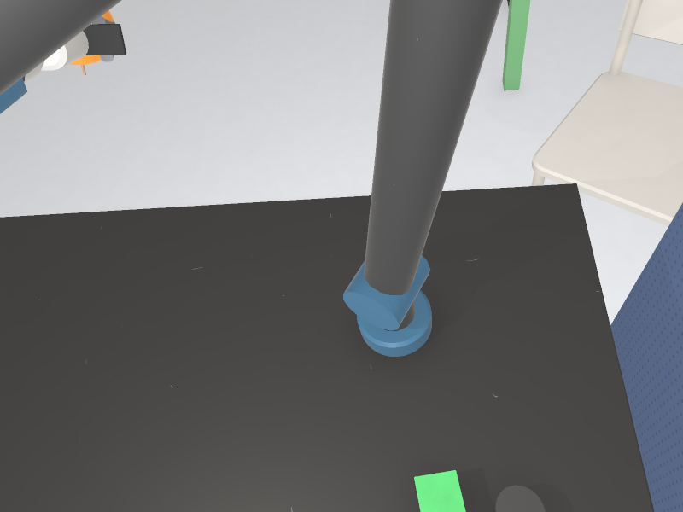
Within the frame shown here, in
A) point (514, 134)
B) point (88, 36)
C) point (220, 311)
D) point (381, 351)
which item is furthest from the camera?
point (514, 134)

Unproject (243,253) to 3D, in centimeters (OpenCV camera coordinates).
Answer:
(-14.6, -0.4, 72.0)

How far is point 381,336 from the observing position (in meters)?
0.563

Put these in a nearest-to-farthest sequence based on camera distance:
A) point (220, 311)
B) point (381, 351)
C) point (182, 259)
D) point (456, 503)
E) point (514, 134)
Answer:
point (456, 503) < point (381, 351) < point (220, 311) < point (182, 259) < point (514, 134)

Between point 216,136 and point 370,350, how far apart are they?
185.2cm

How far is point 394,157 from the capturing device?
0.306m

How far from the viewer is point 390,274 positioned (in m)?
0.445

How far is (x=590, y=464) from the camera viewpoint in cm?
48.0

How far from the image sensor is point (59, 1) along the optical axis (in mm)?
192

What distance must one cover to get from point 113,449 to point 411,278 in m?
0.423

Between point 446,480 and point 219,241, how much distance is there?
1.533 ft

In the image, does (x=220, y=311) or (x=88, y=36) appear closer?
(x=88, y=36)

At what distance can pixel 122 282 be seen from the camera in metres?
0.734

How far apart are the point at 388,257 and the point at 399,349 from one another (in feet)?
0.595

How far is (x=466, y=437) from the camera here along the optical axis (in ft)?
1.693

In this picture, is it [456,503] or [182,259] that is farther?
[182,259]

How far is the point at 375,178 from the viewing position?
0.348m

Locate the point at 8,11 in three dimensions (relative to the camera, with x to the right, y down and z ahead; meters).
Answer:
(-0.134, -0.098, 0.193)

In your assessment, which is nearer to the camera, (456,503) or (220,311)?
(456,503)

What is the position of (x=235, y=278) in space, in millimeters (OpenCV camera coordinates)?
(-154, 33, 696)

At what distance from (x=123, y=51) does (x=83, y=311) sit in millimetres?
443

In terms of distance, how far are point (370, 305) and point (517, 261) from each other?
0.238 m

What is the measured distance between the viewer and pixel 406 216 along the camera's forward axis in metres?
0.356
